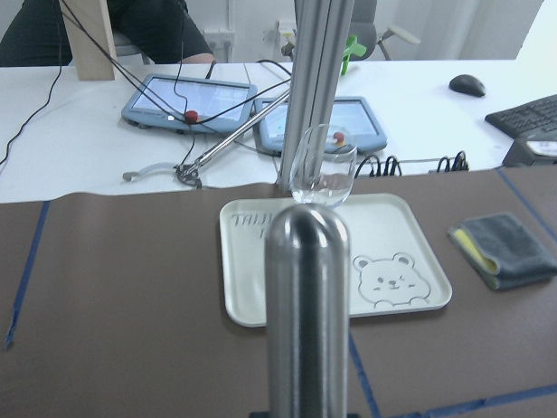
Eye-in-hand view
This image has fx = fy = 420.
(1) What's the camera depth reading for the spot at column 393, row 147?
Solution: 37.8 in.
(2) From this vantage point, how far off is the spot at column 30, row 263?
Solution: 21.5 in.
(3) does the camera sit more than 30 in from the spot at column 537, row 122
(Y/N)
Solution: Y.
(4) The spot at column 29, row 367 is how far from the camera?
Solution: 17.6 in.
(5) Tell me the distance between the spot at column 30, row 263 and the spot at column 29, row 367.
Solution: 5.9 in.
(6) Along the viewing direction, how far away is the spot at column 66, row 338?
Solution: 18.7 in.
(7) From where this photo was taken, how far away is the spot at column 540, row 308?
Solution: 21.9 in.
(8) Determine the distance from the spot at column 393, row 147 to the spot at column 540, row 308.
Solution: 19.4 in.
